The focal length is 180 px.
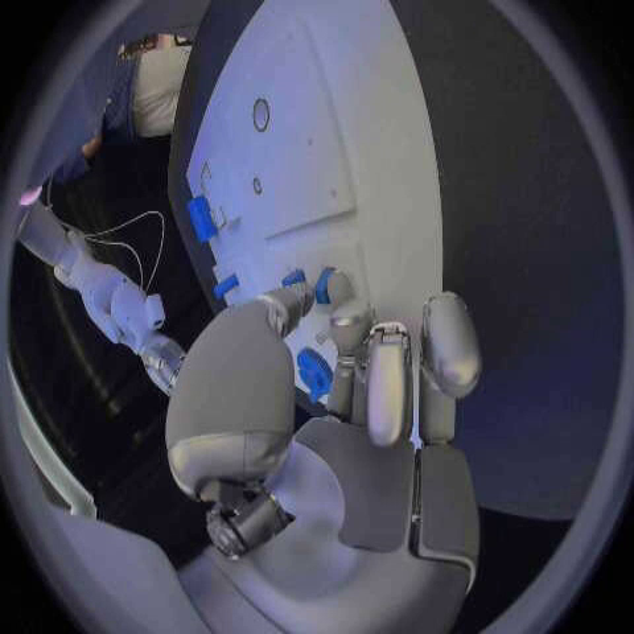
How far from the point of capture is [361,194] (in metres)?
0.100

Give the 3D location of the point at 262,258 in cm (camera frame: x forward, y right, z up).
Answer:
(20.1, -6.6, 5.5)

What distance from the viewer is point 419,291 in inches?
4.10

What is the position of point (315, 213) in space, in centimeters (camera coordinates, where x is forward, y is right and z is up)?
(12.0, -0.3, 5.8)

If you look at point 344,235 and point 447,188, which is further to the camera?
point 344,235

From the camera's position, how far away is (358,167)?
0.092 metres

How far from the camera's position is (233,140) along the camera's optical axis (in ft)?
0.451

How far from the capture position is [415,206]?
0.275 ft

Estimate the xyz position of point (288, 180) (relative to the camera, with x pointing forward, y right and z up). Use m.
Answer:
(0.120, -0.023, 0.082)

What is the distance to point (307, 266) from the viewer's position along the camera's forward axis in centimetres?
14.9

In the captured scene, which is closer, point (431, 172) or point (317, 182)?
point (431, 172)

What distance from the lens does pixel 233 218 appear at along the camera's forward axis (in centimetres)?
19.0

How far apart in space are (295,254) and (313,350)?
0.103m

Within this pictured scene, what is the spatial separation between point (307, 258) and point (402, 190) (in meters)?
0.084

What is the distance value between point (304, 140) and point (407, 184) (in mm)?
69

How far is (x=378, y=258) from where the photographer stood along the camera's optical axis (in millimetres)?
113

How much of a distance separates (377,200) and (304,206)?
53mm

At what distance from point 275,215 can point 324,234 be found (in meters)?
0.049

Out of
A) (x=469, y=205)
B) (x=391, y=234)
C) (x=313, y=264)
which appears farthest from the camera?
(x=313, y=264)

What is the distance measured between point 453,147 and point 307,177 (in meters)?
0.090

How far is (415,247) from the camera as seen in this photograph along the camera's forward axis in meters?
0.094

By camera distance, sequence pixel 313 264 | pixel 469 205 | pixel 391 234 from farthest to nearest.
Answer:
pixel 313 264 → pixel 391 234 → pixel 469 205
